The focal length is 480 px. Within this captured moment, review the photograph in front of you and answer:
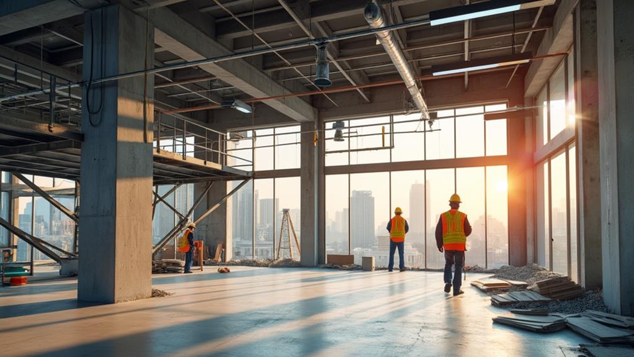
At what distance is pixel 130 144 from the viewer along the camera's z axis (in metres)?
10.1

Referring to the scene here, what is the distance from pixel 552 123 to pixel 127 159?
11.6 m

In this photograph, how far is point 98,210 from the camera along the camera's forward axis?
9.80 m

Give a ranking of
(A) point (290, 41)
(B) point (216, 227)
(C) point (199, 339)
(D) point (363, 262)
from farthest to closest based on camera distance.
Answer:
(B) point (216, 227)
(D) point (363, 262)
(A) point (290, 41)
(C) point (199, 339)

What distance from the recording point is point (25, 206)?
79.0ft

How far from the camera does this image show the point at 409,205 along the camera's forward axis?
1930 centimetres

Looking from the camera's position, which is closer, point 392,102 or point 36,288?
point 36,288

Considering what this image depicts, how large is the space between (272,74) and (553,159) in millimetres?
9682

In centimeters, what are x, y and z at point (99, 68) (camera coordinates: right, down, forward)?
(-463, -234, 1026)

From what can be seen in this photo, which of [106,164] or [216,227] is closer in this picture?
[106,164]

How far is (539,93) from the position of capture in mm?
16359

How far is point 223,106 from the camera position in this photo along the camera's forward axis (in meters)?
15.5

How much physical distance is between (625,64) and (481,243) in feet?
37.3

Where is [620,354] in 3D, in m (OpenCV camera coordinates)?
(3.37, 1.95, 5.34)

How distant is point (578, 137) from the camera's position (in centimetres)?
1009

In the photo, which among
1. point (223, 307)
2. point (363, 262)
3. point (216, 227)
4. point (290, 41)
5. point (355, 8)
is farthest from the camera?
point (216, 227)

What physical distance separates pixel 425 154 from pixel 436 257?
13.2 ft

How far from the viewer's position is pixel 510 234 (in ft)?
57.0

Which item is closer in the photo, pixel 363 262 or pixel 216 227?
pixel 363 262

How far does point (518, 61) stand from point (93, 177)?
31.3 ft

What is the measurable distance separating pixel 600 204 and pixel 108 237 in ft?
31.7

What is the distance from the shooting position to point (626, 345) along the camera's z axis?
5801mm

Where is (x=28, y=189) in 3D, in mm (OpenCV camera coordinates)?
(-13302, 514, 22172)
